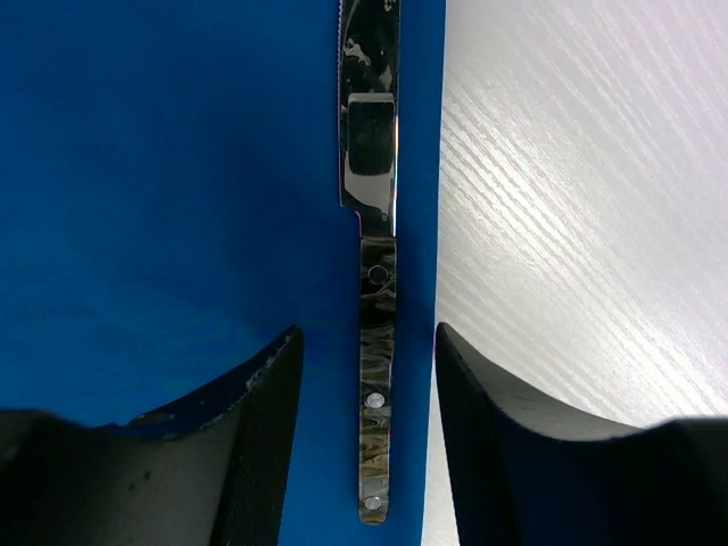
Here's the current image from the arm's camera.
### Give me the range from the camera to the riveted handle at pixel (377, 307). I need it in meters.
0.149 meters

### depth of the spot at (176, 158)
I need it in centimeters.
13.2 centimeters

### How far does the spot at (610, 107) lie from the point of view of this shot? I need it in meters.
0.138 meters

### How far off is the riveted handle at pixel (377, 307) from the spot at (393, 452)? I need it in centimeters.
6.1 centimeters

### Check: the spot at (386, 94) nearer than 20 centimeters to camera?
yep

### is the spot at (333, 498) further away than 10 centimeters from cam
yep

